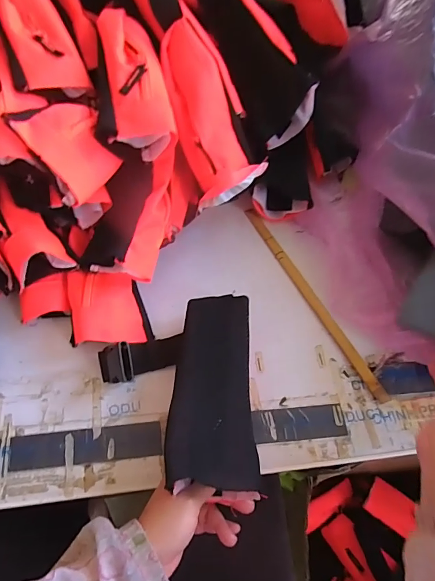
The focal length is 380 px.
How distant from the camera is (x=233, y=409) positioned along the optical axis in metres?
0.41

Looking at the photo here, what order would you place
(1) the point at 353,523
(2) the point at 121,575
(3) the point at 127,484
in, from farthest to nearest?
1. (1) the point at 353,523
2. (3) the point at 127,484
3. (2) the point at 121,575

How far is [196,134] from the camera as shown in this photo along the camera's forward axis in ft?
1.57

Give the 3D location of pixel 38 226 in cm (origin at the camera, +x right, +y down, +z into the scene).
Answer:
(-21.7, -7.6, 45.8)

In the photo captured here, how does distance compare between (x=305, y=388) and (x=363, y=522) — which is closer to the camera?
(x=305, y=388)

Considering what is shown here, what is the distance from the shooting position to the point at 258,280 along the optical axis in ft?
1.83

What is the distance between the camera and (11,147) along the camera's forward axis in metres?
0.40

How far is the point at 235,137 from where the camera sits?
0.52 meters

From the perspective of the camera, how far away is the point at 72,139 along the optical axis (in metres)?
0.43

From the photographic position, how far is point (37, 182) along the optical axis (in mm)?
454

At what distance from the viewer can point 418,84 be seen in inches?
19.01

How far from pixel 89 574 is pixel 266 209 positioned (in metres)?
0.51

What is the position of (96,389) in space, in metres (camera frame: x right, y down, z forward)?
(-0.150, 0.122, 0.456)

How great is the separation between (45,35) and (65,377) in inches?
16.27

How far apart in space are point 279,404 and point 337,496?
63.4 cm

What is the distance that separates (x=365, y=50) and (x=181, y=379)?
1.713 ft

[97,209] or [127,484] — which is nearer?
[127,484]

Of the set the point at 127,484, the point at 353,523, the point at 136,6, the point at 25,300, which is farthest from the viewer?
the point at 353,523

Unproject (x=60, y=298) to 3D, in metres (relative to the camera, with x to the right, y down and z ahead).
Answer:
(-0.201, 0.010, 0.480)

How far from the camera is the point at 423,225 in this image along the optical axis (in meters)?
0.48

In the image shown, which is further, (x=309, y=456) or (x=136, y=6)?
(x=136, y=6)

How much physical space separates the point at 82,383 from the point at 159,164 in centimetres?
29.1

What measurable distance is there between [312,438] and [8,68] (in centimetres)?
55.8
